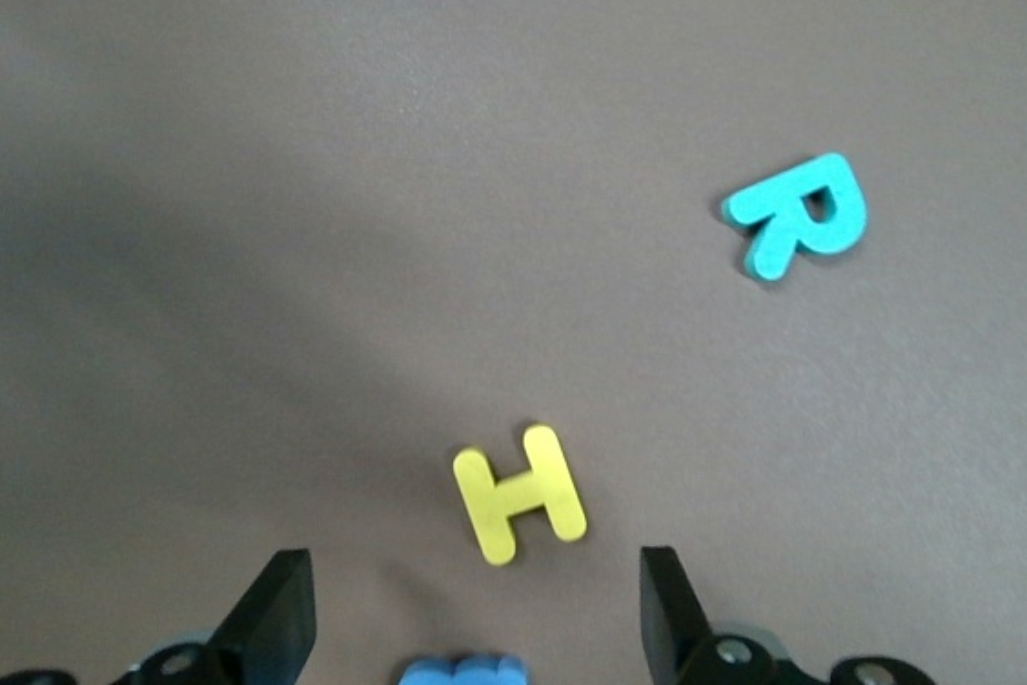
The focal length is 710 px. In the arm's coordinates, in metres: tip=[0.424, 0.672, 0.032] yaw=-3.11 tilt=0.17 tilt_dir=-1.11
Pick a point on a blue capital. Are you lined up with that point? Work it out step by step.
Blue capital: at (771, 208)
Where the gripper would land: (490, 535)
Offset right in the image ≈ 0.078 m
Offset up in the image ≈ 0.088 m
Image right, in the arm's axes = (cos(yaw), sin(yaw)) = (cos(-3.11), sin(-3.11)) = (-1.000, -0.032)
Image up, in the arm's axes = (-sin(yaw), cos(yaw)) = (0.032, -1.000)
Move = offset right * image right + offset up * image up = 0.078 * (-1.000, -0.032) + 0.088 * (0.032, -1.000) = (-0.075, -0.090) m
New position = tip + move = (0.424, 0.672) + (-0.075, -0.090) = (0.349, 0.582) m
Length of the move = sqrt((-0.075)^2 + (-0.090)^2) = 0.117 m
Lined up (within 0.02 m)? 0.117 >= 0.02, so no
